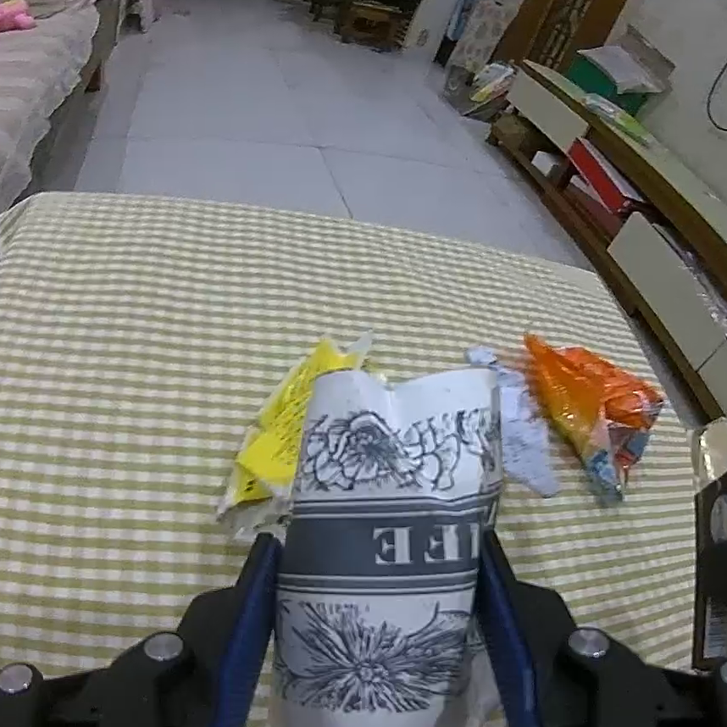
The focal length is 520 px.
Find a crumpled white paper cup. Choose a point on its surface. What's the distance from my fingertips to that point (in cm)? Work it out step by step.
Where the fingertips would meet: pixel (379, 549), depth ≈ 13.1 cm
Crumpled white paper cup: pixel (382, 560), depth ≈ 9.5 cm
Ahead = object depth − fingertip depth = 9.5 − 13.1 = -3.6 cm
Right of the fingertips ≈ 0.1 cm
Down from the fingertips ≈ -0.7 cm
Distance = √(ahead² + right² + down²) = √((-3.6)² + 0.1² + (-0.7)²) = 3.7 cm
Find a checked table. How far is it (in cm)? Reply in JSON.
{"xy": [86, 433], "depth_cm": 23.4}
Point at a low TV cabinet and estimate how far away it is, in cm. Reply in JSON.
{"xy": [662, 221], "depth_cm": 131.5}
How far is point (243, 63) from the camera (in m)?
1.816
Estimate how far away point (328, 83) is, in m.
1.886
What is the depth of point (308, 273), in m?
0.359
